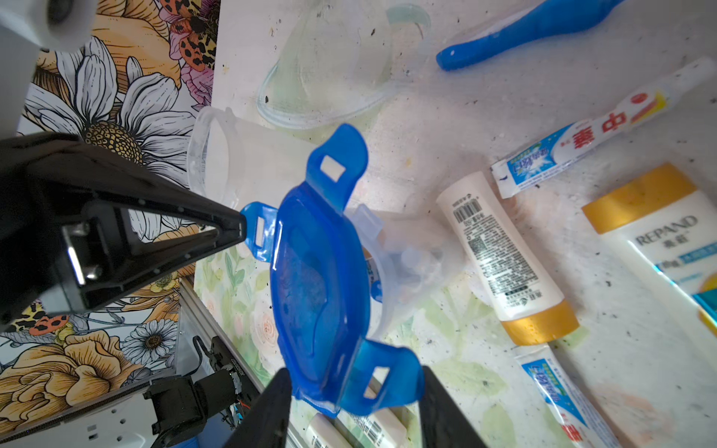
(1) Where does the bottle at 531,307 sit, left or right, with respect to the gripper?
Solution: Right
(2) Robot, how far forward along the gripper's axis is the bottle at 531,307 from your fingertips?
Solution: 7.0 centimetres
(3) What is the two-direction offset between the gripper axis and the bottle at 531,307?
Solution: 12.1 centimetres to the right, then 2.9 centimetres down
